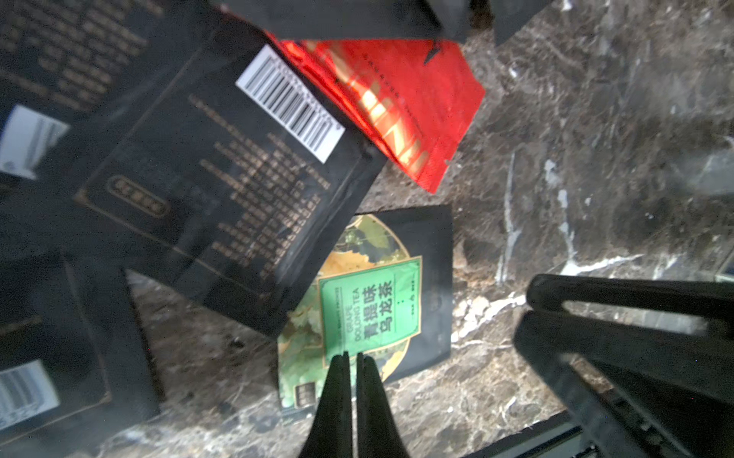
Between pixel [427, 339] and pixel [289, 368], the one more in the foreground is pixel [289, 368].
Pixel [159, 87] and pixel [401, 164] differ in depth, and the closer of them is pixel [159, 87].
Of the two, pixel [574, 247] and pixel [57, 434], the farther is pixel [574, 247].
